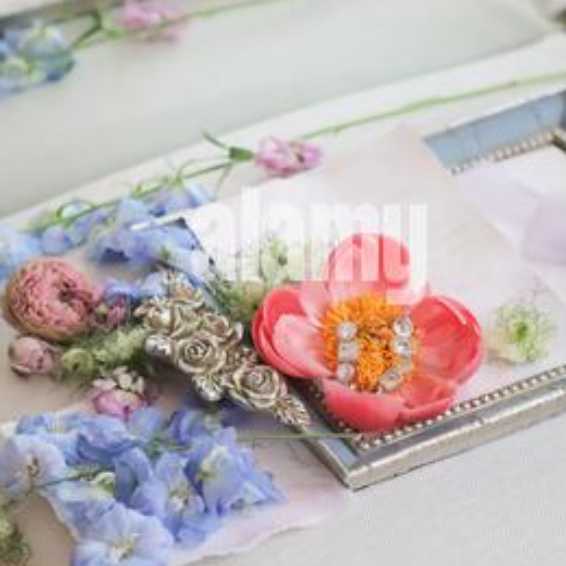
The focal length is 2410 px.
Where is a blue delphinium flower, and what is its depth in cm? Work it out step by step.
Position in the image: (122, 545)
Opposite edges: (72, 556), (170, 538)
Apparent size = √((170 - 72)² + (556 - 538)²) = 100 px
Physical size ≈ 4.2 cm
Depth = focal length · physical size / apparent size = 2410 · 4.2 / 100 = 101.2 cm
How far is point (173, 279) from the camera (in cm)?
110.0
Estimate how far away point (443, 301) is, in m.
1.088
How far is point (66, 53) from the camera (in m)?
1.271
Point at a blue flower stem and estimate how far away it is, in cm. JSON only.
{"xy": [397, 112], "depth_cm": 124.0}
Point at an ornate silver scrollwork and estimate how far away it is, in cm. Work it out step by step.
Position in the image: (214, 353)
Opposite edges: (149, 299), (308, 425)
Apparent size = √((308 - 149)² + (425 - 299)²) = 203 px
Physical size ≈ 9.0 cm
Depth = focal length · physical size / apparent size = 2410 · 9.0 / 203 = 106.8 cm
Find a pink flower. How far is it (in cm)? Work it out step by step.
Position in the image: (371, 338)
Opposite edges: (266, 297), (471, 375)
Apparent size = √((471 - 266)² + (375 - 297)²) = 219 px
Physical size ≈ 9.8 cm
Depth = focal length · physical size / apparent size = 2410 · 9.8 / 219 = 107.8 cm
